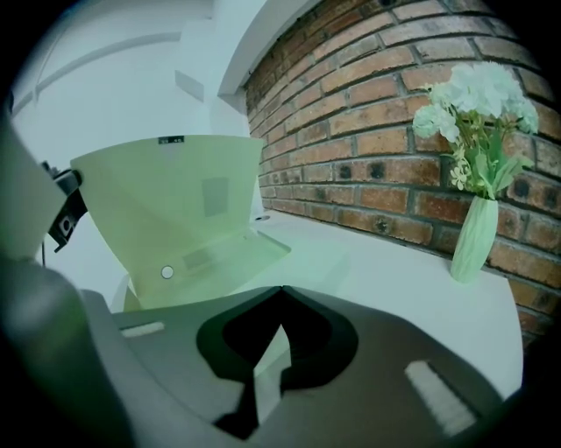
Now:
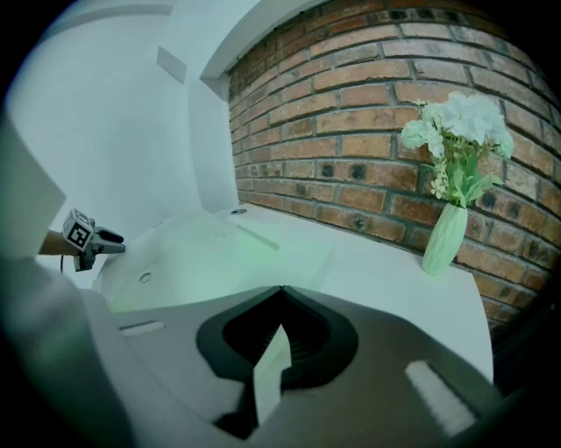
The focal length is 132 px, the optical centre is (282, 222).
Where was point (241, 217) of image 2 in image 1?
[263, 223]
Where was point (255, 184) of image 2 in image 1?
[277, 191]
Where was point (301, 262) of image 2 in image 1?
[318, 266]
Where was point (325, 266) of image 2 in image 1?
[343, 271]
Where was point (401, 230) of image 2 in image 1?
[427, 231]
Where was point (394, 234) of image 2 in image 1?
[420, 237]
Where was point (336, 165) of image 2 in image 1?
[353, 166]
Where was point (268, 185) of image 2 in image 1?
[289, 192]
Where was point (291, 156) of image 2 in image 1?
[309, 161]
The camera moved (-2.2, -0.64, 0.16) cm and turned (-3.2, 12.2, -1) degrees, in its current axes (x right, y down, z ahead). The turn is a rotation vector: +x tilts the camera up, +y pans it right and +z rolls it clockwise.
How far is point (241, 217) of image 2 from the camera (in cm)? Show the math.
Same point in image 1: (263, 223)
Lens distortion: small
Corrected for the turn = (263, 223) rotated by (3.2, -12.2, 1) degrees = (233, 215)
Parallax in x = 233 - 241 = -8 px, too small to triangulate
Depth: about 45.9 cm
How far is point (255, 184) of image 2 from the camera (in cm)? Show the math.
Same point in image 1: (277, 191)
Lens distortion: small
Corrected for the turn = (277, 191) rotated by (3.2, -12.2, 1) degrees = (249, 182)
Parallax in x = 249 - 255 = -6 px, too small to triangulate
Depth: about 53.7 cm
